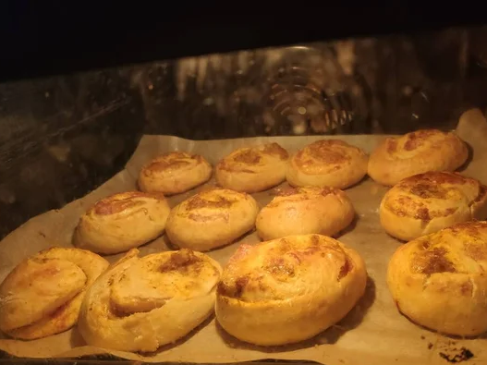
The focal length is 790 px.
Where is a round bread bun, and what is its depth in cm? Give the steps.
Location: (287, 289)
Edge pixels: (215, 310), (363, 267)
Span in the image = sqrt((363 - 215)^2 + (310 - 267)^2) = 154 px
True span: about 9.0 cm
Distance = focal length * true span / span in the image = 790 * 9.0 / 154 = 46.2 cm
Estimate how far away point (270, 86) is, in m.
0.562
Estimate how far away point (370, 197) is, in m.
0.612
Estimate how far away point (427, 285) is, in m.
0.457
